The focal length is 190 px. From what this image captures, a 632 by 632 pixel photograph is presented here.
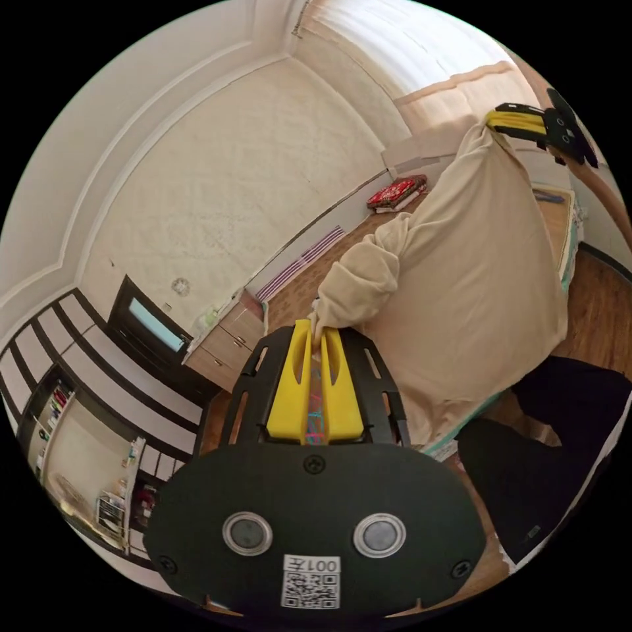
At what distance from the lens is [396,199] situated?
141.8 cm

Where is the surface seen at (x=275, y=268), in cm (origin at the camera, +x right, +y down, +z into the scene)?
(-47.8, -57.2, 199.0)

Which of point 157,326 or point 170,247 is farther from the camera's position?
point 157,326

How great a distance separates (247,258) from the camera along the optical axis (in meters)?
1.905

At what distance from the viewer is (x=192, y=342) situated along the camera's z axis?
2.061 m

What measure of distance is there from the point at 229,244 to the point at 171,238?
2.249 ft

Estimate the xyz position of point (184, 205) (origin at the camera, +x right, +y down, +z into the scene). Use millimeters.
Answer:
(-1368, -1177, 1384)

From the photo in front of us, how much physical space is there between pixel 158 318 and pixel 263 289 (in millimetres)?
1592

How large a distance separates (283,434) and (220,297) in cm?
232.7

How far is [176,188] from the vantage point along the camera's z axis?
1.255m

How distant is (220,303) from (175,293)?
0.611 m

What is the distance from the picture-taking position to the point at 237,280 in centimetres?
200.4

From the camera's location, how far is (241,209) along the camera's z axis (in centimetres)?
160.8

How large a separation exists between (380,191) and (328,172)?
596mm

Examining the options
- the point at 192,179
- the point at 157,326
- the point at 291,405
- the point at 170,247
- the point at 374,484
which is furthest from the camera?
the point at 157,326

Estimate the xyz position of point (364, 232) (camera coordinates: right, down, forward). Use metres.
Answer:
(0.442, -0.847, 1.654)

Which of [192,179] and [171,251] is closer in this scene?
[192,179]

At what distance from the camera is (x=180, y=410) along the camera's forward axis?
86.74 inches

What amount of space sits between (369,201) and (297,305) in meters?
1.387

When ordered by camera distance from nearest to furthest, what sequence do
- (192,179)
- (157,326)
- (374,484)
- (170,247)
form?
(374,484) → (192,179) → (170,247) → (157,326)

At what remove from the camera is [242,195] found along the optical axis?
1.532 m

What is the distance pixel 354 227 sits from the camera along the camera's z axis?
1927 millimetres

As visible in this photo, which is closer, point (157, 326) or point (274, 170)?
point (274, 170)
